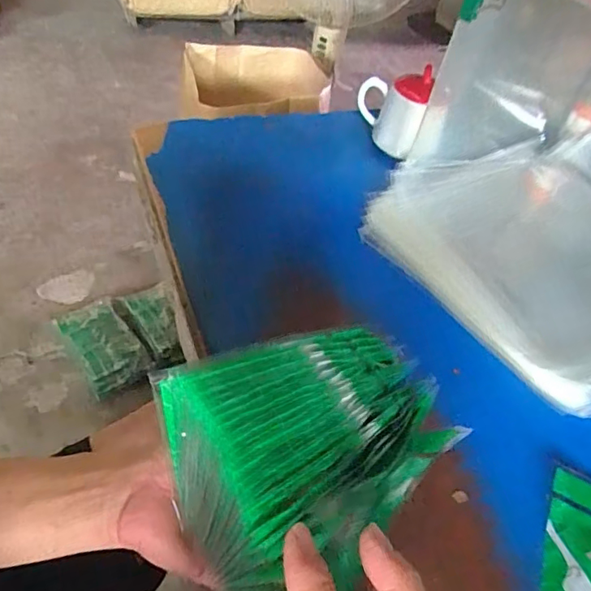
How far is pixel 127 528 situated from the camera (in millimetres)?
301

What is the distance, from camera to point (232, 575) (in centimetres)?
29.3

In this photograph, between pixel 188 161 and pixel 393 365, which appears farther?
pixel 188 161

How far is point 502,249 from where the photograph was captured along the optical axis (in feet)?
2.773

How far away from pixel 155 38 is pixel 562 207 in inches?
84.35

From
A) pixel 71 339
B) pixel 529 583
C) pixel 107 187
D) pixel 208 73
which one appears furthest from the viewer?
pixel 107 187

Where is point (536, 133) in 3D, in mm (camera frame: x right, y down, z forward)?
(346, -233, 732)

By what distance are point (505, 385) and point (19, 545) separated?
0.415 meters

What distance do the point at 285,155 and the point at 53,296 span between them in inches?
40.08

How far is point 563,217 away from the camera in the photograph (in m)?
0.769

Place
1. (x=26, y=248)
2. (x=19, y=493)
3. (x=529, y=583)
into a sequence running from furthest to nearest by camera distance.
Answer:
(x=26, y=248), (x=529, y=583), (x=19, y=493)

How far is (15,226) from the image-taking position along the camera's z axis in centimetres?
160.9

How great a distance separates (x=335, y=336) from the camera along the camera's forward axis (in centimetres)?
31.6

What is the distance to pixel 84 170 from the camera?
183.2 cm

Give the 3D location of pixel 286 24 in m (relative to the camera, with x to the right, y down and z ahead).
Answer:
(-0.042, -1.323, 2.488)

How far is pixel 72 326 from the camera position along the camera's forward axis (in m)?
1.283

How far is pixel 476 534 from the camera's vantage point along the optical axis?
39.5cm

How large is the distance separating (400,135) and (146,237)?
3.531 feet

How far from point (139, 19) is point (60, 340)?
71.80 inches

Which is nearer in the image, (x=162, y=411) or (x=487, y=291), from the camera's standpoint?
(x=162, y=411)

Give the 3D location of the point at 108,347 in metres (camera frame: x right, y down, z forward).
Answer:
(-0.461, 0.129, 1.254)

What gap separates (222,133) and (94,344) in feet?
2.492

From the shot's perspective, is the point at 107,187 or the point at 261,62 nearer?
the point at 261,62
